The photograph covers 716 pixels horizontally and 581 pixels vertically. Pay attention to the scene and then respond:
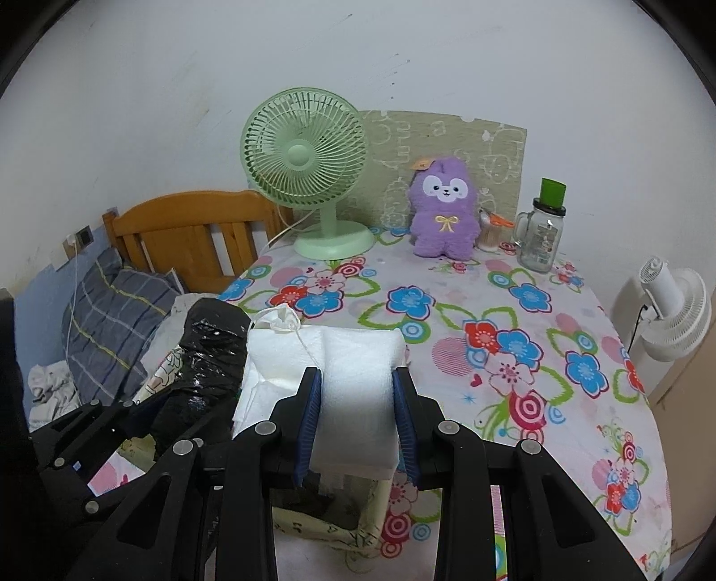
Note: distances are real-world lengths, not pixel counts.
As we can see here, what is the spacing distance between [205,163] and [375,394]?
811 millimetres

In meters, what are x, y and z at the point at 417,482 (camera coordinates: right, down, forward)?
(0.018, 0.050, 0.065)

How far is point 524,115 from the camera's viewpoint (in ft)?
1.327

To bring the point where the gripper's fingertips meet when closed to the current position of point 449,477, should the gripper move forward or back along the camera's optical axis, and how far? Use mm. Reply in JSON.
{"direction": "back", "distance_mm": 67}

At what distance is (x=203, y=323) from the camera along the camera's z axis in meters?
0.157

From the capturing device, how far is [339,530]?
0.105m

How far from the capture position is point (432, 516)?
0.573 ft

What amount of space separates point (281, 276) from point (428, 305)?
264mm

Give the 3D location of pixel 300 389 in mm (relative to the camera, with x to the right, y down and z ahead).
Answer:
(-21, 32, 101)

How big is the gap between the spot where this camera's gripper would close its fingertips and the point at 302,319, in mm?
272

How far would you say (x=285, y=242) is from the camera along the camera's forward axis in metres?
0.612

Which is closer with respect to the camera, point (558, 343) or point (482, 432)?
point (482, 432)

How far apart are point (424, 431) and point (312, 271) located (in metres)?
0.441

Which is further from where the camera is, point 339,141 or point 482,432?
point 339,141

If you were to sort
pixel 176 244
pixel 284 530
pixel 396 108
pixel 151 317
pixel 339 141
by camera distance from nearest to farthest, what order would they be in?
pixel 284 530 < pixel 339 141 < pixel 396 108 < pixel 151 317 < pixel 176 244

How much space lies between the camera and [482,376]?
0.290 metres

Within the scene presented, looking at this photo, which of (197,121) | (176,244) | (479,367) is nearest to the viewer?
(479,367)

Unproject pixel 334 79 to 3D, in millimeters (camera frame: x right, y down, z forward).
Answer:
(-48, -500, 455)

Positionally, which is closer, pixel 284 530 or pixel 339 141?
pixel 284 530

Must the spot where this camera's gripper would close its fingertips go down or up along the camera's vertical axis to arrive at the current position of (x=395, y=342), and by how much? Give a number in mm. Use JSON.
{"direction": "up", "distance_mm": 20}

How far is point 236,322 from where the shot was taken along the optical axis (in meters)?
0.163

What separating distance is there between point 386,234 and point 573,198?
48.6cm

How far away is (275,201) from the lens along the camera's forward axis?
451 millimetres

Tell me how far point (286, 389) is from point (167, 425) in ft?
0.245

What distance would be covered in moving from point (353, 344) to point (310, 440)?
49 millimetres

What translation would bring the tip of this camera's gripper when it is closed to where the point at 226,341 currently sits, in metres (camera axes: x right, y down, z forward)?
(-0.082, -0.015, 0.029)

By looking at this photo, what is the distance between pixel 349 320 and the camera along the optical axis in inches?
15.15
